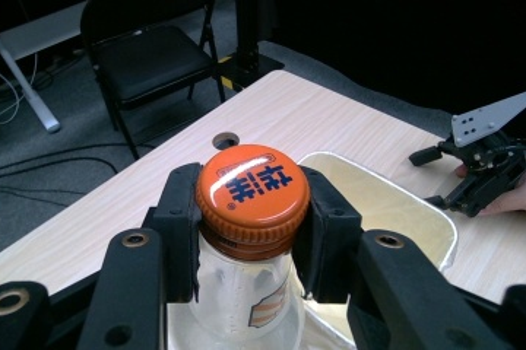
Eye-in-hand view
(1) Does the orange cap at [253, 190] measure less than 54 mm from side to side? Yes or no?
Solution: Yes
